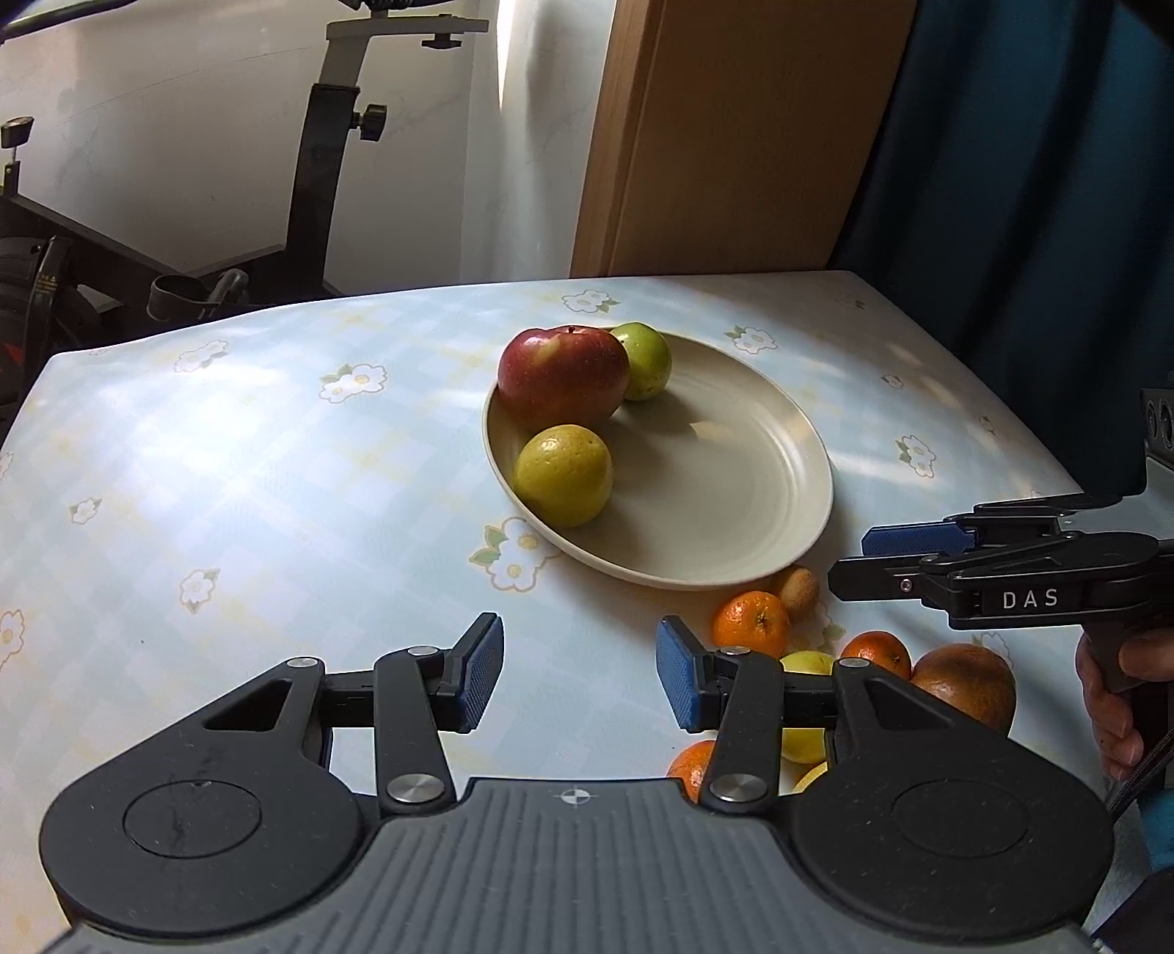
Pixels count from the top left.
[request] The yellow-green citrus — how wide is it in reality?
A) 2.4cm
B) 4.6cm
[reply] B
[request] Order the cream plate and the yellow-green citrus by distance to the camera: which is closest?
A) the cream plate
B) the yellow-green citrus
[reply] B
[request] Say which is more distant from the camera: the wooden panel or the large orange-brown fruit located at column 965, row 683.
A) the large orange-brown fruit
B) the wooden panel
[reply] B
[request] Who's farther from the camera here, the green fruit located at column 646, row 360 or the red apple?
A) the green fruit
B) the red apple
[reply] A
